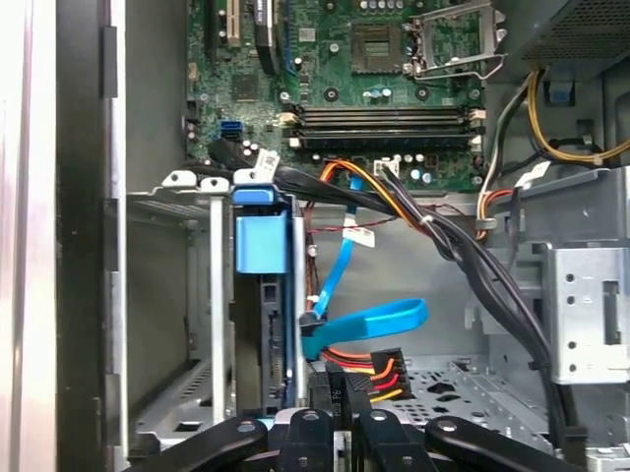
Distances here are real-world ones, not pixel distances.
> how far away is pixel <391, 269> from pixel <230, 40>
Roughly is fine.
23 centimetres.
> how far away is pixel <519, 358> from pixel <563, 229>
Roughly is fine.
11 centimetres.
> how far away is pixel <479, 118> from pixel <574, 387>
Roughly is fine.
20 centimetres.
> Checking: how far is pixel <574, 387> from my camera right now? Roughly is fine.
21 centimetres.
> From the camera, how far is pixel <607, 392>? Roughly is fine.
19 centimetres.
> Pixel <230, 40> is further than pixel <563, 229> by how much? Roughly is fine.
9 centimetres.
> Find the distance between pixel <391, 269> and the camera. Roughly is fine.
34 centimetres.
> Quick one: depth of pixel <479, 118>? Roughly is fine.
30 centimetres.
